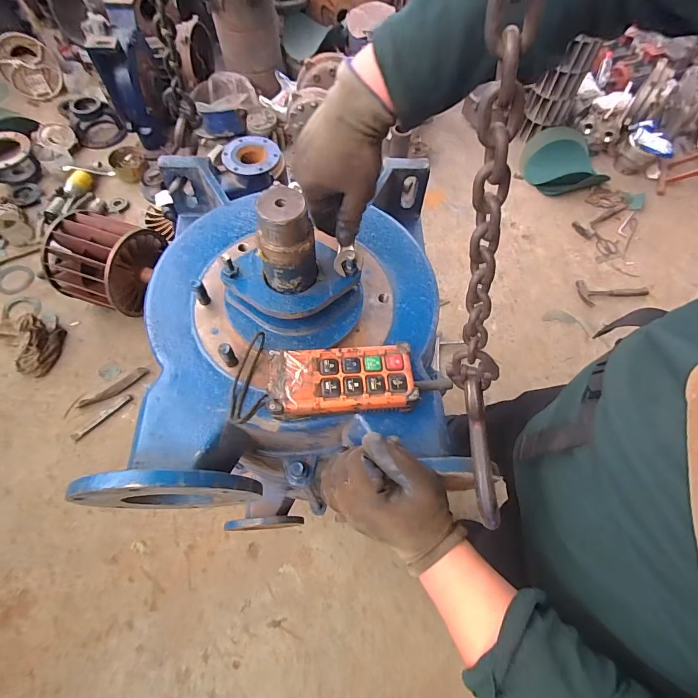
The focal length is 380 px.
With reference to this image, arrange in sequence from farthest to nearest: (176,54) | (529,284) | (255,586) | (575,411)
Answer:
(529,284) → (255,586) → (176,54) → (575,411)

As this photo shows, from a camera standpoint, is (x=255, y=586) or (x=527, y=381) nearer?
(x=255, y=586)

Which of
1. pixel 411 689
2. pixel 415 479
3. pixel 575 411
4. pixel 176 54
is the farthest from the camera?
pixel 411 689

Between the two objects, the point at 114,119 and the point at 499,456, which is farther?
the point at 114,119

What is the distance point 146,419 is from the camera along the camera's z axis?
433 millimetres

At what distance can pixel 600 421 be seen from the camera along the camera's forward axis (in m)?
0.32

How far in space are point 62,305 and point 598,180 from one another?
8.155 ft

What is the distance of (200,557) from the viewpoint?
121.4 cm

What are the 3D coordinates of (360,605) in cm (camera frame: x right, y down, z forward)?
(3.7, 77.0, 113.8)

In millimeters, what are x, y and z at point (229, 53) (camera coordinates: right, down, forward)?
(-579, -1430, 1904)

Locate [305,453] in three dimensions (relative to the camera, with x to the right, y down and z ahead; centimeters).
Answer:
(-5.6, 13.8, 50.3)

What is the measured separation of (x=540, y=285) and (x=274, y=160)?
119.7 centimetres

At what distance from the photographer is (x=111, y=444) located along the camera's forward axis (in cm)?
137.6

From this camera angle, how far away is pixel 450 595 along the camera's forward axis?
0.34 m

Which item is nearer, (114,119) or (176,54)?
(176,54)

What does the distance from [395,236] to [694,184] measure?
2.22 metres

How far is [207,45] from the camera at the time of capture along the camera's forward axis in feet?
6.42

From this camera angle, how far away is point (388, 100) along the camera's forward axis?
1.165ft

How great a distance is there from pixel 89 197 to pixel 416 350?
75.76 inches

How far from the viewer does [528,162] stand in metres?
1.92

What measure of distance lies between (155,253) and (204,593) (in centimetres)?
118.7

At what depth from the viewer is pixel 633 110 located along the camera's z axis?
1.88 m

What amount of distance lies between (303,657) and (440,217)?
5.894 feet
